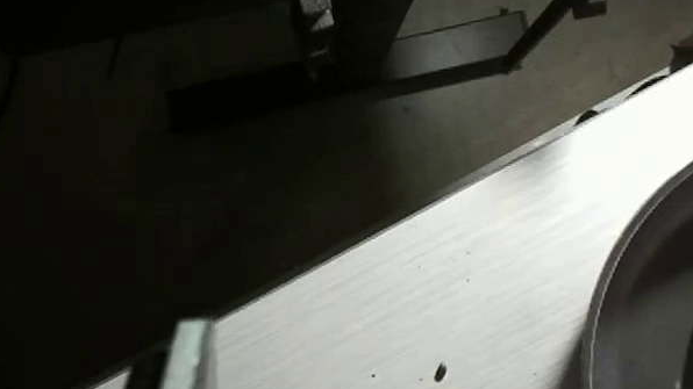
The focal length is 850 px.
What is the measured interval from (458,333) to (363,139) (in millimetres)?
1023

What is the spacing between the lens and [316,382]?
0.571 m

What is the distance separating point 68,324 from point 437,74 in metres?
0.812

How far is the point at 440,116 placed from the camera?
1597 millimetres

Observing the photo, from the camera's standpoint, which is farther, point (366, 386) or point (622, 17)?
point (622, 17)

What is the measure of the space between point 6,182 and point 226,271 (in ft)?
1.417

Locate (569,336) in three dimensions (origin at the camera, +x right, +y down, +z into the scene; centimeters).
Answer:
(15.0, 9.7, 58.4)

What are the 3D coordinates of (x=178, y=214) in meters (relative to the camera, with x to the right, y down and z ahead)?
(-0.309, 0.037, 1.550)

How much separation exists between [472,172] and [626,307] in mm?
1033

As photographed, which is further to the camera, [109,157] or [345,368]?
[109,157]

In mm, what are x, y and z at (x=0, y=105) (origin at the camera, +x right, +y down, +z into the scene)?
(-630, -163, 1529)

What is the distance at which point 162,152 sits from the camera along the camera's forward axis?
1.549m

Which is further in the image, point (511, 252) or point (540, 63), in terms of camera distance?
point (540, 63)

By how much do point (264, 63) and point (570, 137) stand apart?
1.025 meters

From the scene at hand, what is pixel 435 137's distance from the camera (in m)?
1.597

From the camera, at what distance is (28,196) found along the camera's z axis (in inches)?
60.08

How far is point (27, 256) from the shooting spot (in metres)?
1.522

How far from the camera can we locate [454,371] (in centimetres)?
57.7

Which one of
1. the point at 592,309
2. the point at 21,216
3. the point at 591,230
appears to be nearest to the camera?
the point at 592,309

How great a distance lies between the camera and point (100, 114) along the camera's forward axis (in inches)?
60.70

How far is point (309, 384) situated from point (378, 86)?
103.2 cm

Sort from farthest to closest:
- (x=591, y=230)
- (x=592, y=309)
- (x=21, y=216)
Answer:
(x=21, y=216) → (x=591, y=230) → (x=592, y=309)

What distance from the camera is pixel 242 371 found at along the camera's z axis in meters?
0.569
